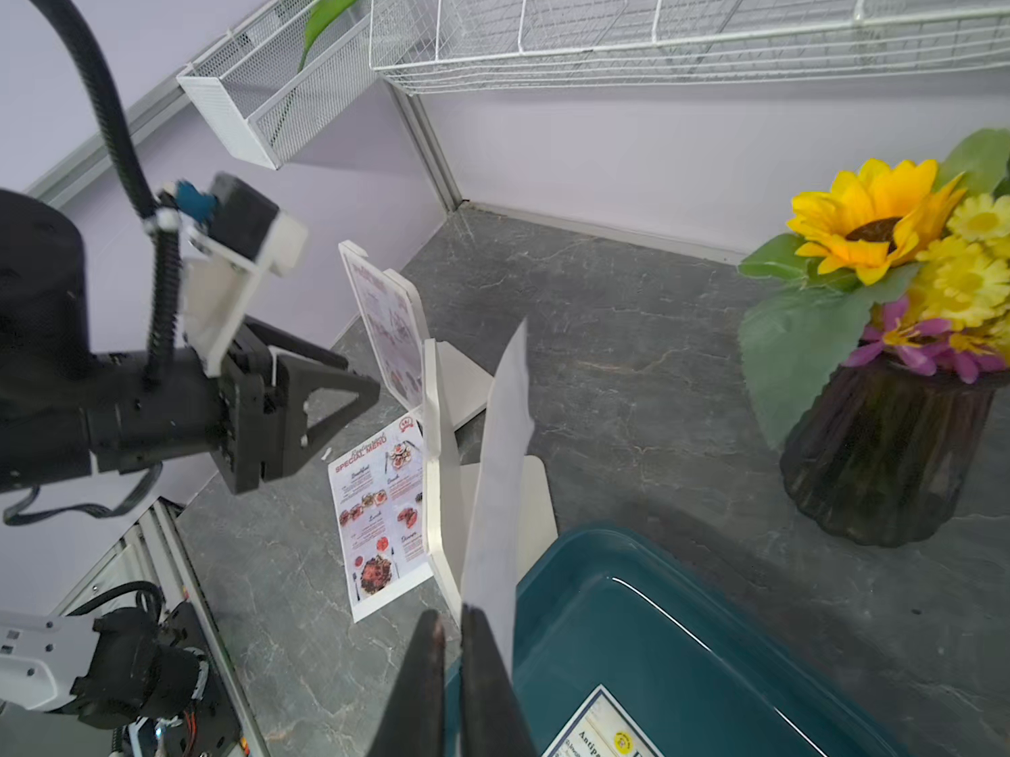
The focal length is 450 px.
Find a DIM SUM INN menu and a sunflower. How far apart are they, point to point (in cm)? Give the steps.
DIM SUM INN menu: pixel (377, 474), depth ≈ 58.8 cm
Sunflower: pixel (873, 221), depth ≈ 23.7 cm
Gap across the image ≈ 36.5 cm
Depth gap = 58.8 - 23.7 = 35.1 cm
Total distance = √(gap across the image² + depth gap²) = √(36.5² + 35.1²) = 50.6 cm
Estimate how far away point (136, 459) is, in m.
0.210
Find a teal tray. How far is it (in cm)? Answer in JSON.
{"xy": [620, 624], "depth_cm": 38.3}
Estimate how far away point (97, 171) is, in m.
0.534
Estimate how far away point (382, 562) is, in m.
0.515
